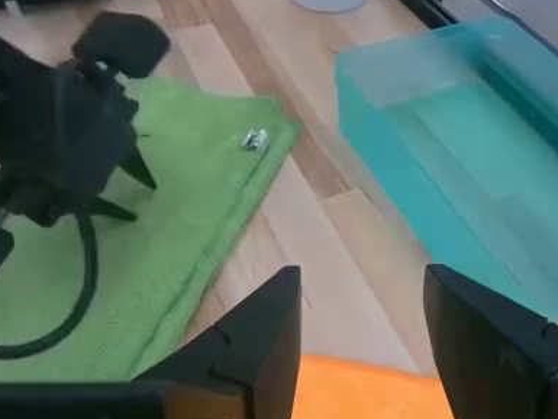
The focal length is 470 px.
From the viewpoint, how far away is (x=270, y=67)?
473 millimetres

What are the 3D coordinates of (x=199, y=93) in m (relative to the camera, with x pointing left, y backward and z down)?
(0.074, -0.447, -0.109)

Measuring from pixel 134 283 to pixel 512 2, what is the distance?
2.553 metres

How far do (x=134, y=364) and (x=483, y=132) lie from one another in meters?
0.343

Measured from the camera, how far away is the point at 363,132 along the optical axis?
1.241 ft

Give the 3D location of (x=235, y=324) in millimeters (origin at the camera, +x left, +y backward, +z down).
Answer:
(7, -75, 18)

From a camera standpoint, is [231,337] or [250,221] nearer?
[231,337]

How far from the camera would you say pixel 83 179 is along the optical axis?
25.0 centimetres

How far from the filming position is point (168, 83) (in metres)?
0.455

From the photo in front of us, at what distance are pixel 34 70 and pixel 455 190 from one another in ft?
1.003

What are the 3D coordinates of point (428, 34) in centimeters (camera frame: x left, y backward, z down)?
(-13.0, -39.8, -15.3)

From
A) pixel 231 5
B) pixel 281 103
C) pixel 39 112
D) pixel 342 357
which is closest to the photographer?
pixel 39 112

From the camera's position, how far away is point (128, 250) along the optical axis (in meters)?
0.341

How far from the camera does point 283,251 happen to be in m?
0.343

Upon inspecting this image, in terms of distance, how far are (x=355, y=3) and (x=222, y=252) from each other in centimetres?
35.9

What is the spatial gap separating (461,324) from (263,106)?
37.6 cm

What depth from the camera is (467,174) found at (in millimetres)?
387

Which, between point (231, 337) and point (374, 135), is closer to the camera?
point (231, 337)

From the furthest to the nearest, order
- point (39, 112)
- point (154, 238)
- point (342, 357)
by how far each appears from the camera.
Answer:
point (154, 238), point (342, 357), point (39, 112)

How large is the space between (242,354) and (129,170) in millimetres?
298

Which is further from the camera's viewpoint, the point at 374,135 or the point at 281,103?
the point at 281,103

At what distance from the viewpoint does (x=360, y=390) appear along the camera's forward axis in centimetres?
27.8

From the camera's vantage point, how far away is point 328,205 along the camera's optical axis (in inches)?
14.53
